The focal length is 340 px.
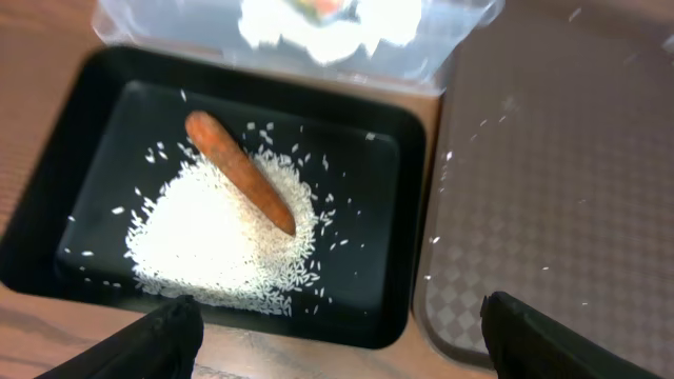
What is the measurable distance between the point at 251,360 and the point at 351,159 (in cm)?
17.9

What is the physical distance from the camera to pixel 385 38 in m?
0.28

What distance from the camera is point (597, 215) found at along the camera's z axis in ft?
1.07

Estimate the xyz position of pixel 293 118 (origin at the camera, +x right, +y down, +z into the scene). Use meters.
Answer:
(-0.041, -0.064, 0.307)

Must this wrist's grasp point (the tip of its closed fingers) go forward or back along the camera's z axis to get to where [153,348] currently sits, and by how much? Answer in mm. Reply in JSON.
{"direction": "back", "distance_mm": 21}

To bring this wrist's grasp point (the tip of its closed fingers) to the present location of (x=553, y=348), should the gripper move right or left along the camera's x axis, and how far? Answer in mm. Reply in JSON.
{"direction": "right", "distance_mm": 42}

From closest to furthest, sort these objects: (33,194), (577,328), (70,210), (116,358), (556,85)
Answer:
1. (116,358)
2. (33,194)
3. (70,210)
4. (577,328)
5. (556,85)

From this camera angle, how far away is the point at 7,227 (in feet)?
0.72

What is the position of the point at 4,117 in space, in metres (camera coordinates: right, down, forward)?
(-0.273, -0.059, 0.277)

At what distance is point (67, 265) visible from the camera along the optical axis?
0.25m

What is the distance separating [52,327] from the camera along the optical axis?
0.787 feet

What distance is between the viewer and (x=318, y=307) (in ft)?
0.88

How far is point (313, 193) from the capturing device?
29.1 cm

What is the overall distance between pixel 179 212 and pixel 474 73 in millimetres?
308

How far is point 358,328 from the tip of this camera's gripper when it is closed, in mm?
189

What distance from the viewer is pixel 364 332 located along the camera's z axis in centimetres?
26.7

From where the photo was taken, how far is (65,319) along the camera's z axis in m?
0.24

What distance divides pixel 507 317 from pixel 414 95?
280mm

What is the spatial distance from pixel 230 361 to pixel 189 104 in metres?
0.21

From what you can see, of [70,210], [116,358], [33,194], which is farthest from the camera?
[70,210]

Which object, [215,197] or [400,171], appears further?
[400,171]

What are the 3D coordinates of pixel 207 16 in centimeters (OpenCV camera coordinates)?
(-11.2, -14.8, 28.8)

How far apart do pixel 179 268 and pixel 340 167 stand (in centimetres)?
15.2

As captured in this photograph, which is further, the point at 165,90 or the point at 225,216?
the point at 165,90

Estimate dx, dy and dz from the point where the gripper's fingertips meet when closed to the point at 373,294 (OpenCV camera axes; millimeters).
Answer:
(28, 51, 181)

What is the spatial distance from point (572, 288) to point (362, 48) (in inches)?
11.19
